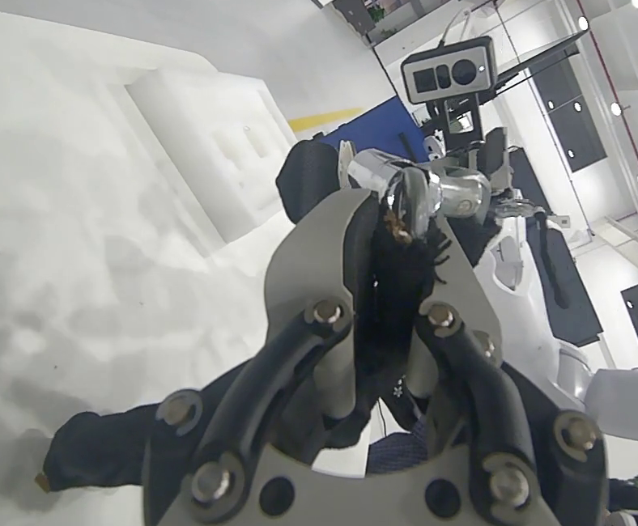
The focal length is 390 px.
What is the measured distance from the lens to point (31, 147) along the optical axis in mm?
295

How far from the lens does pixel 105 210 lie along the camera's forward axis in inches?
13.09

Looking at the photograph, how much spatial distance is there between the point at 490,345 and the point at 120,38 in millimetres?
522

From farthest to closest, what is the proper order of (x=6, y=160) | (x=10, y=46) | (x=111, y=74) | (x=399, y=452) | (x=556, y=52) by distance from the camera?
(x=556, y=52) > (x=399, y=452) > (x=111, y=74) > (x=10, y=46) > (x=6, y=160)

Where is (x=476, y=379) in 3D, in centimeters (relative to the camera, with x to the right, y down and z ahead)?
(3.1, 2.3, 7.5)

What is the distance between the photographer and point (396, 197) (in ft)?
0.328

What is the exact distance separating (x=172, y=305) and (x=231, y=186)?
15.4 centimetres

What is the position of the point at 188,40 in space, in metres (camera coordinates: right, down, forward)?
(-0.714, -1.200, 2.044)

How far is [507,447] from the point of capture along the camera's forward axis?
0.064 m

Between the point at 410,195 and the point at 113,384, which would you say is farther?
the point at 113,384

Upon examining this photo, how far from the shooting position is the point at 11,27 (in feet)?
1.040

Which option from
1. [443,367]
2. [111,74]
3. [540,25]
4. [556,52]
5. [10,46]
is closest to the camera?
[443,367]

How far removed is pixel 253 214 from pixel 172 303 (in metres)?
0.145

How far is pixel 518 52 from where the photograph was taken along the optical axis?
6567 mm

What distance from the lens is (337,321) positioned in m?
0.087

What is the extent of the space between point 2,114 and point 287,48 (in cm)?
383.1

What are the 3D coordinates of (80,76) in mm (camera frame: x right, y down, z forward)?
(-226, -175, 365)

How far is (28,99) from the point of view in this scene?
30.8 cm

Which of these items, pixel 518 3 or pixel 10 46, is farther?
pixel 518 3

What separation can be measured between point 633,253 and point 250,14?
7.485 metres

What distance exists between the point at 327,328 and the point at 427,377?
27mm

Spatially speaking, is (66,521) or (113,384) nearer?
(66,521)

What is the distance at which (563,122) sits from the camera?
6497mm
